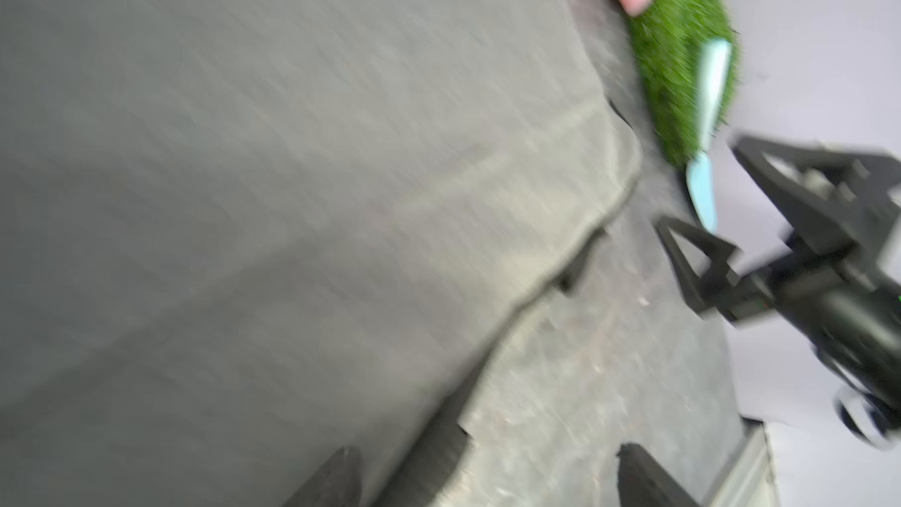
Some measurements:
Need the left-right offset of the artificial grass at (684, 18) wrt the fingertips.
8.1in to the right.
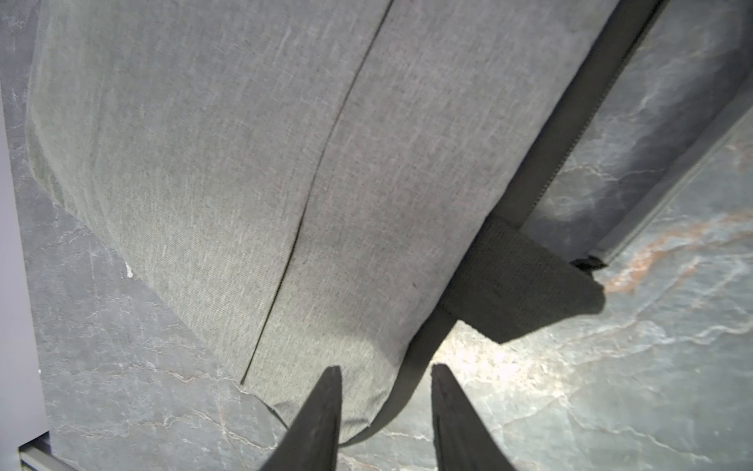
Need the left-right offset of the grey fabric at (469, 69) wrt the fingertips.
1.1in to the right.
